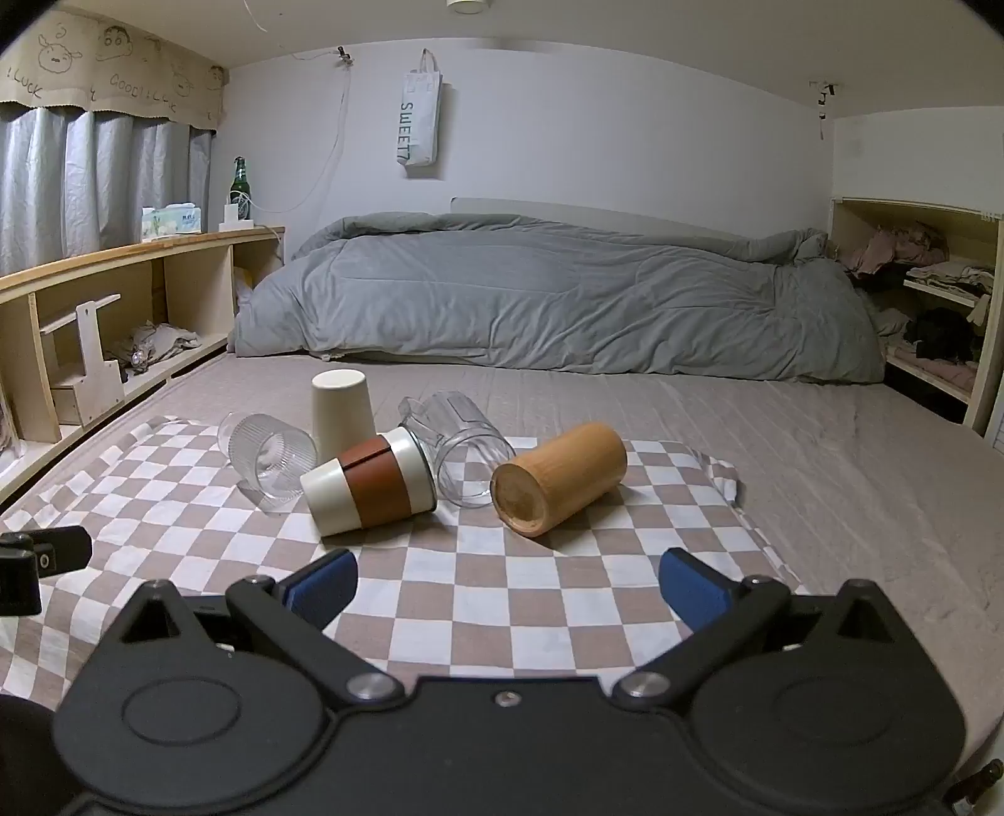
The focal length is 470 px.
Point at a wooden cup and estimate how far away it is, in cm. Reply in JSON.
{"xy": [559, 477], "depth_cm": 37.2}
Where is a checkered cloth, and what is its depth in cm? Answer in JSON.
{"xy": [533, 595], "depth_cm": 32.3}
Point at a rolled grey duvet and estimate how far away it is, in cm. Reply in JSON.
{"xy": [553, 302], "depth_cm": 107.7}
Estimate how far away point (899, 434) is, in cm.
80.1
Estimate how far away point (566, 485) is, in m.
0.375
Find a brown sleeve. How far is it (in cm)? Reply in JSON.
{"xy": [373, 483], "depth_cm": 35.4}
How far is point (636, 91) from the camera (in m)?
1.139
